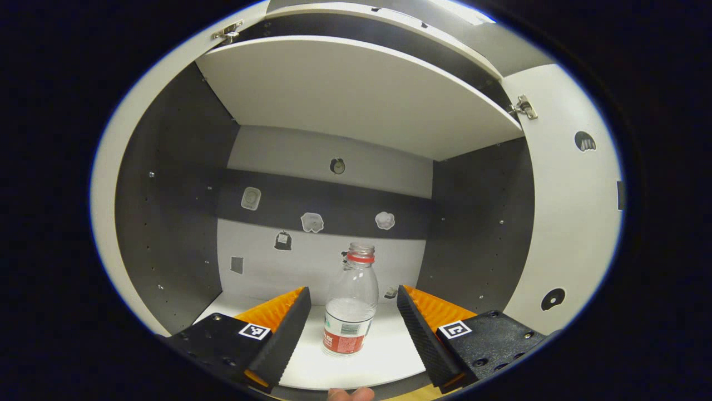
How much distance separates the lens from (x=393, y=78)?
15.9cm

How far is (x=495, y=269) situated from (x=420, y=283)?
22.7cm

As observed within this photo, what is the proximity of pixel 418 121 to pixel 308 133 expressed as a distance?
0.716ft

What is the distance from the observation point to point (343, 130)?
1.064ft

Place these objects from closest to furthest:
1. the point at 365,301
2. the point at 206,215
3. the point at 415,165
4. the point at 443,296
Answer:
the point at 365,301 < the point at 206,215 < the point at 443,296 < the point at 415,165

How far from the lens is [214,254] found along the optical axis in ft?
0.873

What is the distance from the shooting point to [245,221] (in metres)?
0.308

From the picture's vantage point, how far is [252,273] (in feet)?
1.003

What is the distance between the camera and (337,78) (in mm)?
169

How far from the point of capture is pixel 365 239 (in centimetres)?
37.4

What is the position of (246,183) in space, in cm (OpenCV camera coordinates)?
(-21.9, -4.4, 31.0)

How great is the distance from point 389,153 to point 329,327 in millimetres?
386

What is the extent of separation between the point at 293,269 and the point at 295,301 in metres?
0.242

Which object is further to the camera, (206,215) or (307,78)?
(206,215)

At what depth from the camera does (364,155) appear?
0.372 m

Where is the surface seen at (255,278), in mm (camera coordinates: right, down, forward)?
(-213, 185, 307)

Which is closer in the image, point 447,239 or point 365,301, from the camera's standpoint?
point 365,301

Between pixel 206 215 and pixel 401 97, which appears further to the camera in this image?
pixel 206 215

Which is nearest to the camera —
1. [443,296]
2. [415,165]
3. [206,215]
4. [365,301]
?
[365,301]

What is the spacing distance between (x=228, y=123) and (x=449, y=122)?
39.6 cm

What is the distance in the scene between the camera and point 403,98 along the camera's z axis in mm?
198

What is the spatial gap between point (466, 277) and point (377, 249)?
0.207m

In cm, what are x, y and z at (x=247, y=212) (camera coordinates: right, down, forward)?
(-21.5, 2.2, 31.0)
